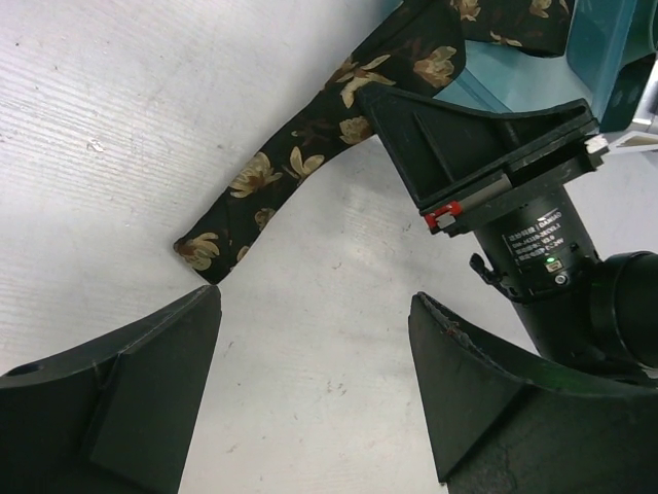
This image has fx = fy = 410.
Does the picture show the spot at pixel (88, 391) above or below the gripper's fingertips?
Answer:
In the picture, the spot at pixel (88, 391) is below the gripper's fingertips.
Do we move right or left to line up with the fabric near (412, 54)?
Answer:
Right, as far as I can tell.
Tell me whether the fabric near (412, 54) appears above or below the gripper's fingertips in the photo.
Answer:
In the photo, the fabric near (412, 54) is above the gripper's fingertips.
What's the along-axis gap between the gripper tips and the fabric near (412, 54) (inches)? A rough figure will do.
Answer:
About 6 inches along the axis.
